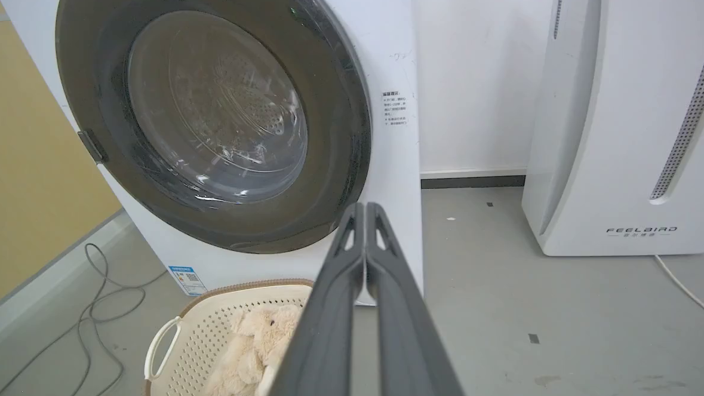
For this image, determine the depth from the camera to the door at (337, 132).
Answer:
39.6 centimeters
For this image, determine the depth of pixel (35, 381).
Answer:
67.6 centimeters
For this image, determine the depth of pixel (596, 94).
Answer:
47.4 centimeters
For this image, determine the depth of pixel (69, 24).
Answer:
37.8 centimeters
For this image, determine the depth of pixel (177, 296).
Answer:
83.7 centimeters
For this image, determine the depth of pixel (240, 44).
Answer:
40.4 centimeters
